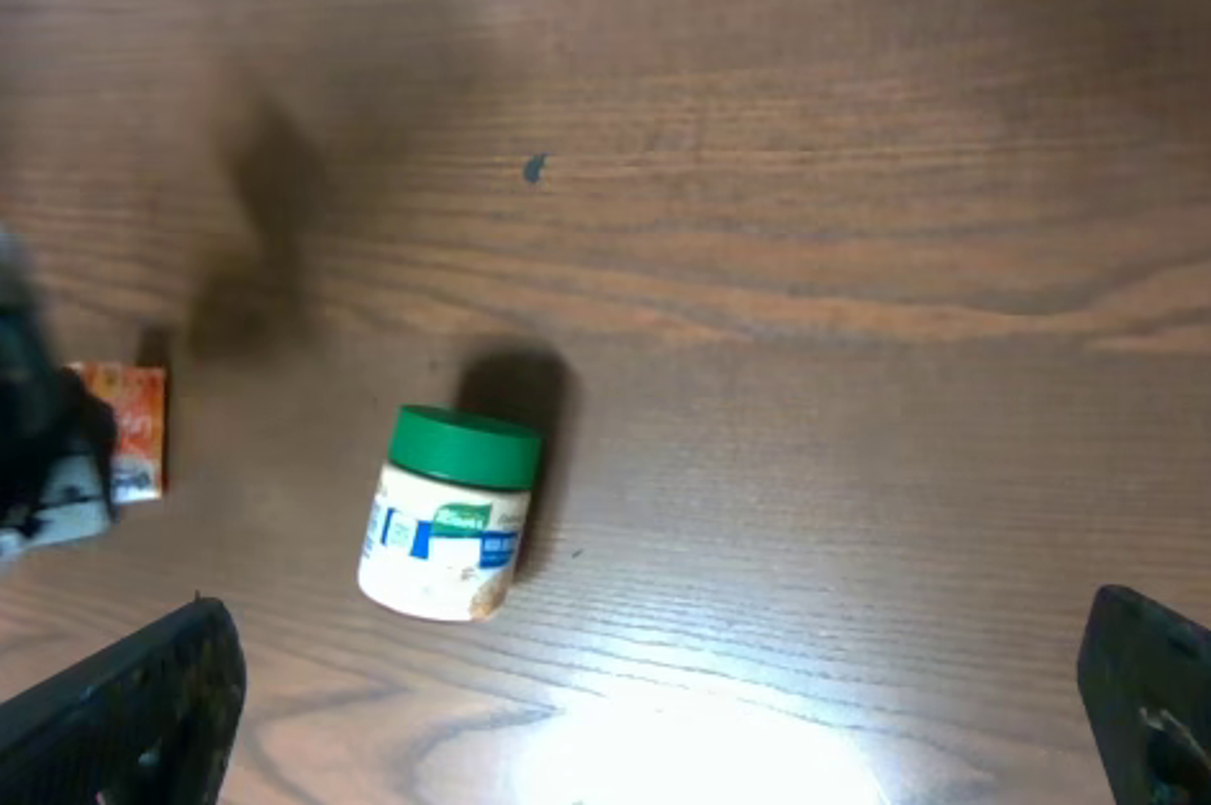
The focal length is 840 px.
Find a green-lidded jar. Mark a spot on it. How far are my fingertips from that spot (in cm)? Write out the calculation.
Where the fingertips would meet: pixel (644, 668), depth ≈ 9.5 cm
Green-lidded jar: pixel (463, 457), depth ≈ 35.0 cm
Forward = object depth - fingertip depth = 35.0 - 9.5 = 25.5 cm
Right of the fingertips ≈ -7.7 cm
Down from the fingertips ≈ 0.5 cm
Straight-line distance = √(forward² + right² + down²) = √(25.5² + (-7.7)² + 0.5²) = 26.6 cm
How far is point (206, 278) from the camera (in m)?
0.470
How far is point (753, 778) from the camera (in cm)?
36.8
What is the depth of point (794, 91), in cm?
38.4
